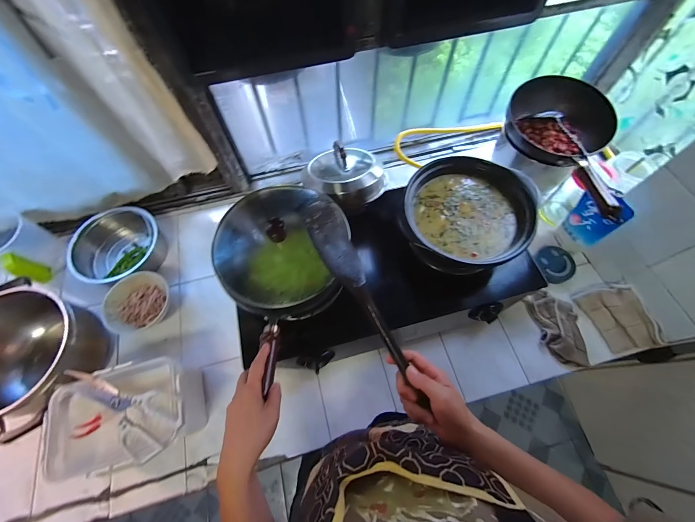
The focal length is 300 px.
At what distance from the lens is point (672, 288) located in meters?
0.599

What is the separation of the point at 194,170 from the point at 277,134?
0.247 metres

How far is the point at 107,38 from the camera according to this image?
0.483 meters

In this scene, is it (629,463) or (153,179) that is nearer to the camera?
(153,179)

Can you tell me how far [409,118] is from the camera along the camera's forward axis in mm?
917

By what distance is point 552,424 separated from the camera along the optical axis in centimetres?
121.4

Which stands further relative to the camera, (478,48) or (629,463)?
(629,463)

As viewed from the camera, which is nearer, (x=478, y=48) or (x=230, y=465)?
(x=230, y=465)

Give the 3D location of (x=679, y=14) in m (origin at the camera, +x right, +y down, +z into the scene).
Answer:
(0.772, -0.573, 0.687)

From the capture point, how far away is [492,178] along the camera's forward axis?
2.285ft

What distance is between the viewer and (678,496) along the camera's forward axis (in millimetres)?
855

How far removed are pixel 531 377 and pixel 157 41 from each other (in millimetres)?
955

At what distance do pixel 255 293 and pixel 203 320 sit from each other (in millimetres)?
240

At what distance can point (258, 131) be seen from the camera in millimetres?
806

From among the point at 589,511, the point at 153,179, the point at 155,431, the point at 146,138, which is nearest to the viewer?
the point at 589,511

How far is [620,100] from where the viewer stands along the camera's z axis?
84.6 centimetres

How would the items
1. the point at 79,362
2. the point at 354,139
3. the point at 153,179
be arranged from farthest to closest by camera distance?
the point at 354,139 > the point at 153,179 > the point at 79,362

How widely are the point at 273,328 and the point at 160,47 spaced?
0.503 metres

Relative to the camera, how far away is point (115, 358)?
2.223 ft

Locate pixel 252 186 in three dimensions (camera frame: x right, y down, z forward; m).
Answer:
(-0.278, -0.219, 0.869)

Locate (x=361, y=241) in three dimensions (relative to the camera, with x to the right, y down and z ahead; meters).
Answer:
(0.038, -0.054, 0.815)

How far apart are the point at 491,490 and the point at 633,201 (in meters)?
0.672

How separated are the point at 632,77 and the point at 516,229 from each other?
0.617 metres
